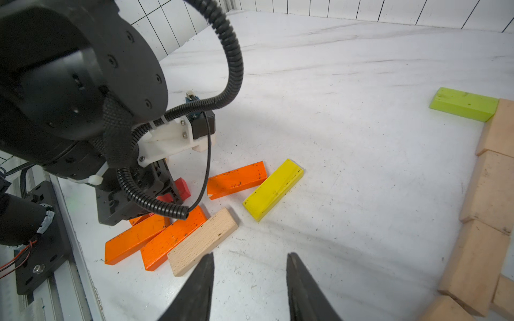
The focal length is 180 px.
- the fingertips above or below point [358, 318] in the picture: Above
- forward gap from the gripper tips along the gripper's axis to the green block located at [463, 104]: 19 cm
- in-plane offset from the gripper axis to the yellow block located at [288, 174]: Right by 5 cm, down by 4 cm
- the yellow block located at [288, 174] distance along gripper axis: 15 cm
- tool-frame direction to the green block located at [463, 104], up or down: Up
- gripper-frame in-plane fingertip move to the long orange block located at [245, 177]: Left by 1 cm, down by 5 cm
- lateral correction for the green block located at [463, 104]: Right by 28 cm
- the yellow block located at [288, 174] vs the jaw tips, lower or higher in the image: Higher
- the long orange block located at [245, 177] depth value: 26 cm
